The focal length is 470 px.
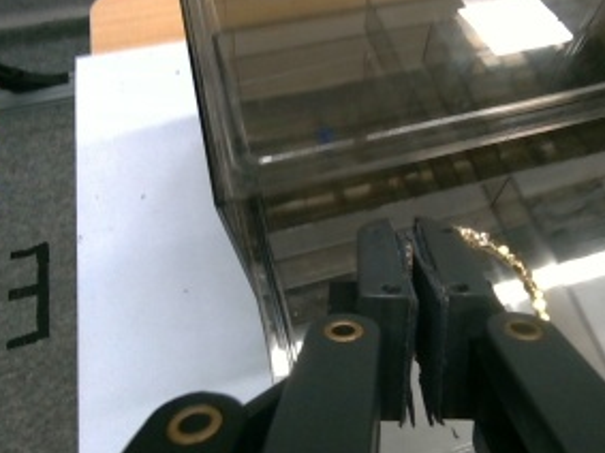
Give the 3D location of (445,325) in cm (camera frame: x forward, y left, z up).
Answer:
(7.7, -2.4, -1.7)

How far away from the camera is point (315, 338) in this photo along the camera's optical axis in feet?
0.234

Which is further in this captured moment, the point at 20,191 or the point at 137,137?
the point at 20,191

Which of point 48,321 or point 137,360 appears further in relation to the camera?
point 48,321

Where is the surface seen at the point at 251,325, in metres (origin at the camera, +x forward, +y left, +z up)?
(0.206, 0.022, -0.043)

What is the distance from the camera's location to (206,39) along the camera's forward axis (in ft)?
0.469

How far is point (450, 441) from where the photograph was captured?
176 millimetres

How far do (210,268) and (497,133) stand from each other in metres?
0.148

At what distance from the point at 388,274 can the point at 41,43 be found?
4.866ft

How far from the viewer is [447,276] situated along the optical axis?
0.082 metres

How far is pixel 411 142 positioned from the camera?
4.53 inches

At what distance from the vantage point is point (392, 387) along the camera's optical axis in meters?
0.080

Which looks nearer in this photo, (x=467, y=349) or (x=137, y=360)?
(x=467, y=349)

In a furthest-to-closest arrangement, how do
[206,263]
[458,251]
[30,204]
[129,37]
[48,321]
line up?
[30,204] > [48,321] > [129,37] > [206,263] > [458,251]

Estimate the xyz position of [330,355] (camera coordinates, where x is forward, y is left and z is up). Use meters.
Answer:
(0.067, -0.004, -0.019)

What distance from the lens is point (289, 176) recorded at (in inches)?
4.50

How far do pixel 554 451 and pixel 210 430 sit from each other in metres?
0.041

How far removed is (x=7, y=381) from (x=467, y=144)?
100.5cm

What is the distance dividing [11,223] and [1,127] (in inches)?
11.47

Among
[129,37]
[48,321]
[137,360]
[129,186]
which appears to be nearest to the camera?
[137,360]

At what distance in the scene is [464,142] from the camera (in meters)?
0.115

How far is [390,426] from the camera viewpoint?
0.181 metres

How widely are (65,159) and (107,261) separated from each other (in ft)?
3.361
